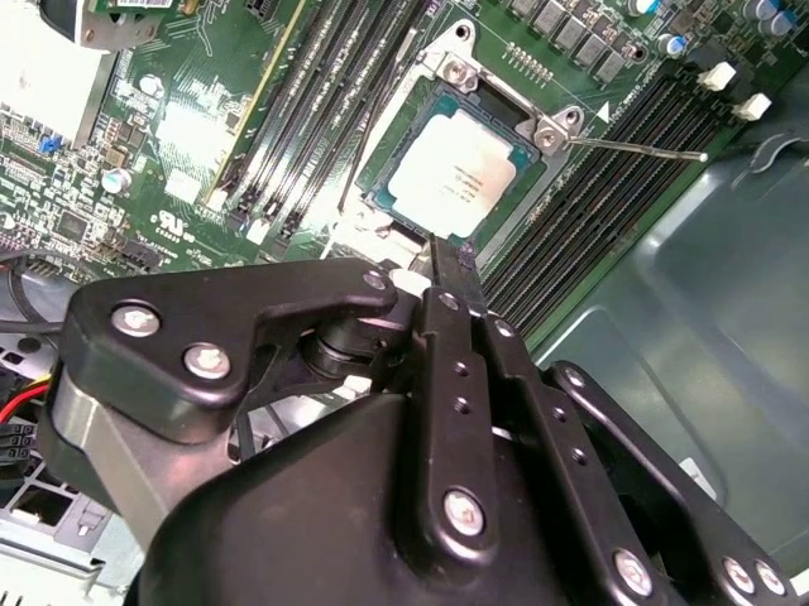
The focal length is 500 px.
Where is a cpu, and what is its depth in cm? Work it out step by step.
Pixel: (458, 177)
Endpoints: (416, 229), (494, 114)
Apparent size = sqrt((494 - 416)**2 + (229 - 114)**2) = 139 px
Physical size ~ 5.7 cm
Depth = focal length * physical size / apparent size = 500 * 5.7 / 139 = 20.5 cm
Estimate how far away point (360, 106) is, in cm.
20.0
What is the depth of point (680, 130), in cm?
20.4
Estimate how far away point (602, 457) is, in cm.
10.6
